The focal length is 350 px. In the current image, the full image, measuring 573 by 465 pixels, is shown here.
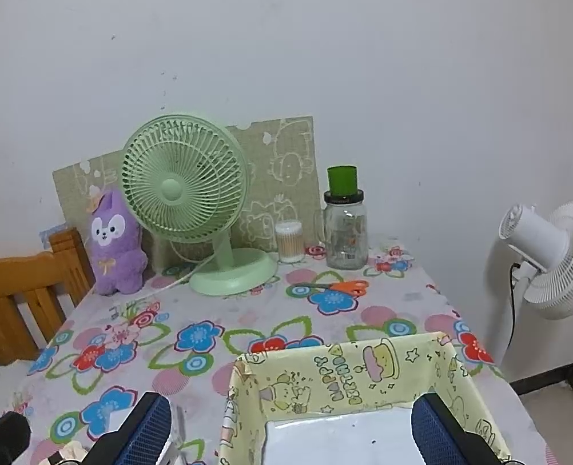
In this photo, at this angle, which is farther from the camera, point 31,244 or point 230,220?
point 31,244

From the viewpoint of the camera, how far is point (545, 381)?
3.463ft

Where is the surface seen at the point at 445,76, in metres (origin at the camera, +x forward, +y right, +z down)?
(0.683, 0.346, -0.367)

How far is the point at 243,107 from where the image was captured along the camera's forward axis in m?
0.696

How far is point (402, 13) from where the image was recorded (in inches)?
24.93

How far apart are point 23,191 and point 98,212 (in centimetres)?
25.2

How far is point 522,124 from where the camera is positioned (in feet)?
2.357

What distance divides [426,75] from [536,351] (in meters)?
1.020

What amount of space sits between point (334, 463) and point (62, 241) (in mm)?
745

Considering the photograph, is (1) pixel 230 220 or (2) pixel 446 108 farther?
(2) pixel 446 108

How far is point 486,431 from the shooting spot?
0.189 meters

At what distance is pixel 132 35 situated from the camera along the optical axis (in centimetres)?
61.8

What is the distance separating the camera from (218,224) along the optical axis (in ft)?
1.839

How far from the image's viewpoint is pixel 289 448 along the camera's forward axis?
0.290m

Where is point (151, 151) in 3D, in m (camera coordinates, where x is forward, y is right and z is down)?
(0.509, -0.204, -0.132)

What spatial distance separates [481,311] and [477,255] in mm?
185

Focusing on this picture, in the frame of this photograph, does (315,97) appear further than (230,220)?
Yes
